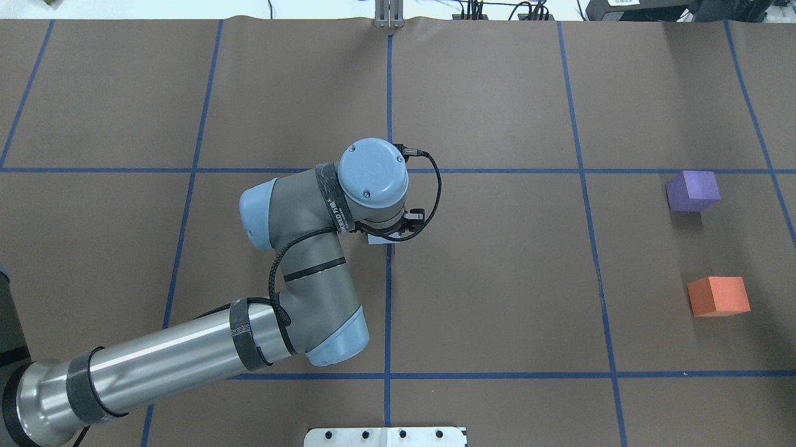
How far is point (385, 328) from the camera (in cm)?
78.7
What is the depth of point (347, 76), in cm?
98.2
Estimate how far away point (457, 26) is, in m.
1.03
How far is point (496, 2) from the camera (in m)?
1.21
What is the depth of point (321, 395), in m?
0.75
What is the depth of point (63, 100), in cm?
94.3
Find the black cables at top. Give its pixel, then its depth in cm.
(470, 10), 113.5 cm
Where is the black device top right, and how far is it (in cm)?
(597, 10), 115.4 cm
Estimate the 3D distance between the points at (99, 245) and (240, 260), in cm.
27.0
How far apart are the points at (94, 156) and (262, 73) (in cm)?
38.8
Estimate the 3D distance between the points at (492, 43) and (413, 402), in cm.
80.9
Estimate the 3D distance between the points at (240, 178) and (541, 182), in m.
0.62
